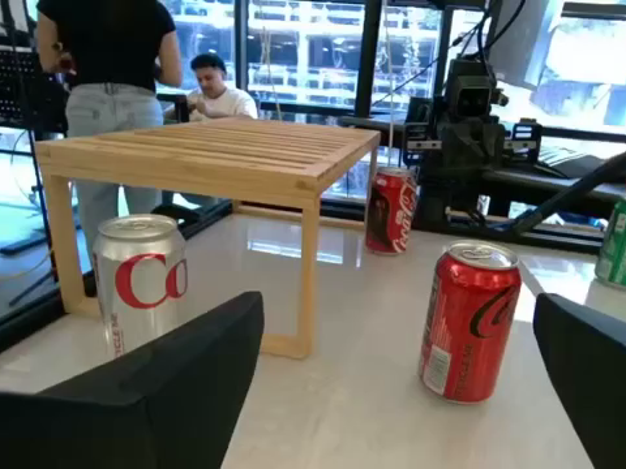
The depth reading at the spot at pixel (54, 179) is 38.9 cm.
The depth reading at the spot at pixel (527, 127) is 53.8 cm.
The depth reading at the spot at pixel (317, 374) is 36.3 cm.
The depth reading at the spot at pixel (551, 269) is 60.6 cm.
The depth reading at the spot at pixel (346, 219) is 74.6 cm.
